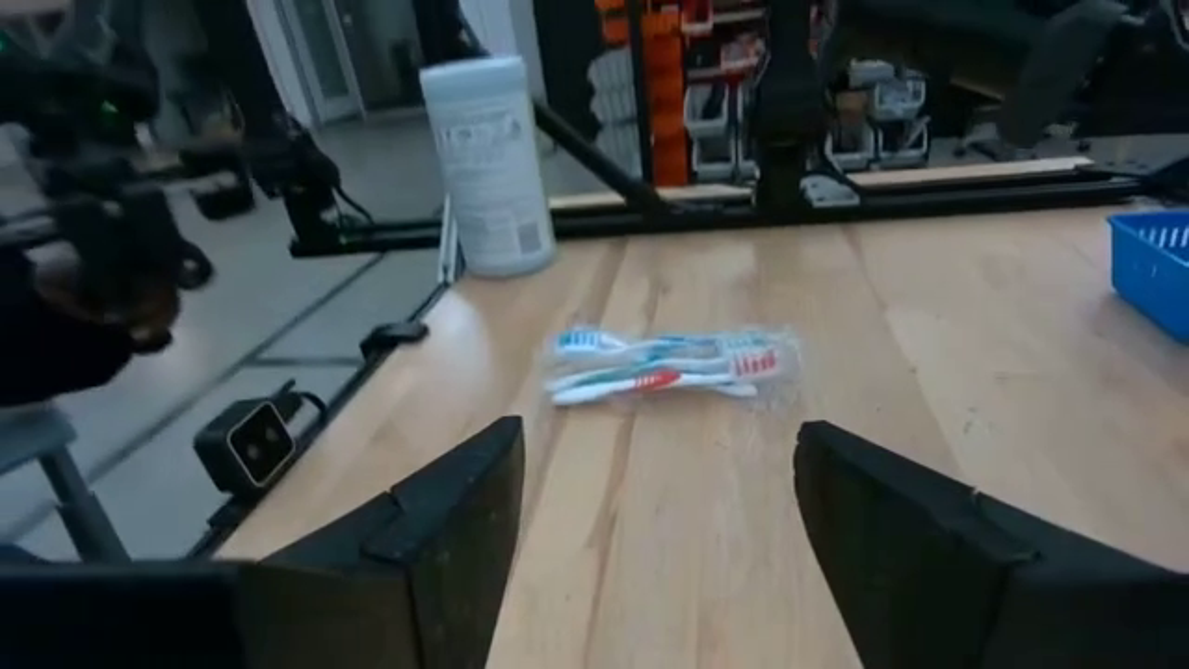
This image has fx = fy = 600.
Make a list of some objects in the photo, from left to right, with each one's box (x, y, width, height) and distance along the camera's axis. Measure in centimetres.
gray stool: [0, 405, 130, 156]; 63.0 cm
black camera: [195, 400, 102, 98]; 36.7 cm
white plastic canister: [420, 56, 135, 221]; 55.9 cm
toothbrush pack: [544, 327, 257, 78]; 43.4 cm

